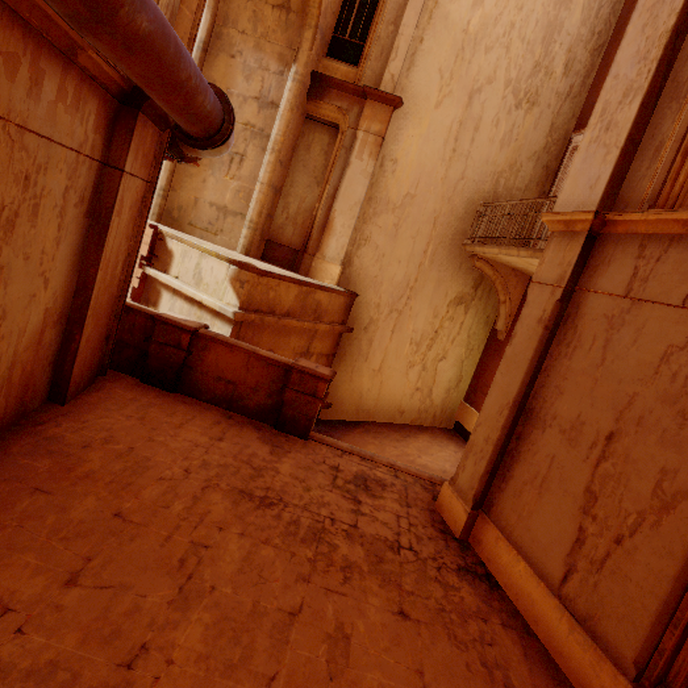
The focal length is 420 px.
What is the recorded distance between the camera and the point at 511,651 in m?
4.04

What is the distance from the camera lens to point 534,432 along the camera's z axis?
5.19m

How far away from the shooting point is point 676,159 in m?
4.39

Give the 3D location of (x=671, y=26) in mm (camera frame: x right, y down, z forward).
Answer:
(3779, -3654, 4546)

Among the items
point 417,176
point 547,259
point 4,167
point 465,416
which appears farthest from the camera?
point 465,416

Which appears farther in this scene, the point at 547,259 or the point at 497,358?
the point at 497,358

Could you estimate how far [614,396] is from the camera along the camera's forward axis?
14.0 feet

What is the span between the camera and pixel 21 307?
14.9ft

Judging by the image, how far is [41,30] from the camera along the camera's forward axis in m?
3.43

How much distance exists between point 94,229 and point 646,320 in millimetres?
6471

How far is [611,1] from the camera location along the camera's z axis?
10224mm

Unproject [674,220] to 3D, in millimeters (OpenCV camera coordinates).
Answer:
(3368, -1260, 4033)

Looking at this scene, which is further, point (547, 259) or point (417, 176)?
point (417, 176)

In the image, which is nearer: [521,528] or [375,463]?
[521,528]

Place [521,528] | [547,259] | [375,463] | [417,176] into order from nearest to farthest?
[521,528], [547,259], [375,463], [417,176]

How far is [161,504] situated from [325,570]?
6.07ft

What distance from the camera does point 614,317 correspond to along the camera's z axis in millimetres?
4515

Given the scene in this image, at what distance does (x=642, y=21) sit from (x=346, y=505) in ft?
23.8

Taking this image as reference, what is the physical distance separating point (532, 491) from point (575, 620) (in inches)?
52.8

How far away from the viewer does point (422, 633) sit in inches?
155

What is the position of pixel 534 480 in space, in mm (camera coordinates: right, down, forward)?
(2338, 1668, 4986)

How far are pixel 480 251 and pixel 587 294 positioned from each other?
5234 millimetres

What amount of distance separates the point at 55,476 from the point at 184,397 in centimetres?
284
